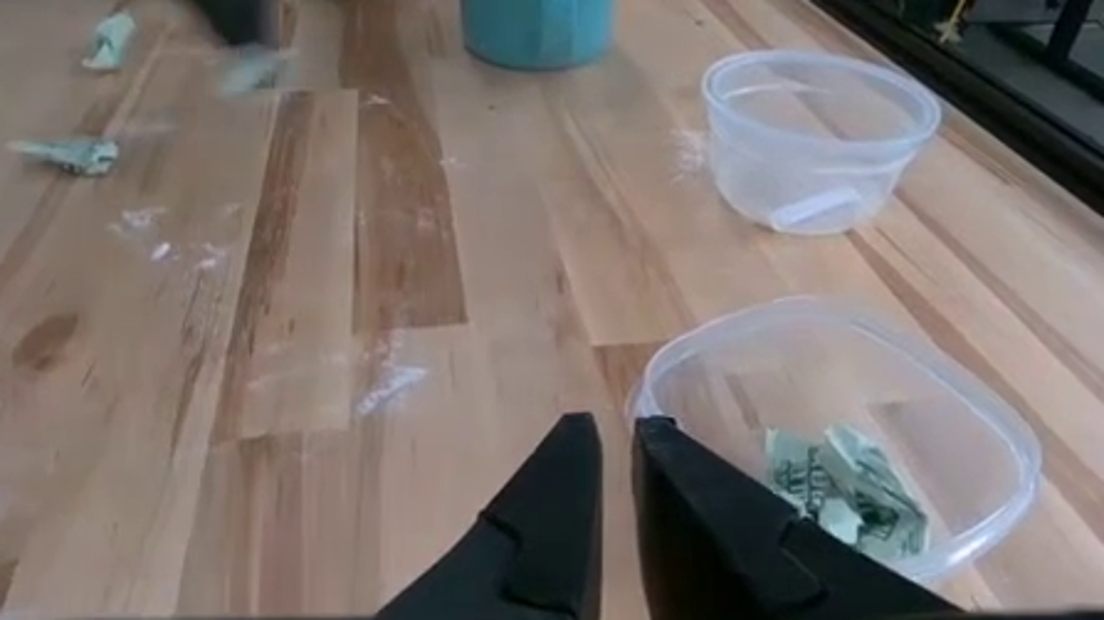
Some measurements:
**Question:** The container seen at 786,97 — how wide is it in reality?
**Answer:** Just about 9.0 centimeters.

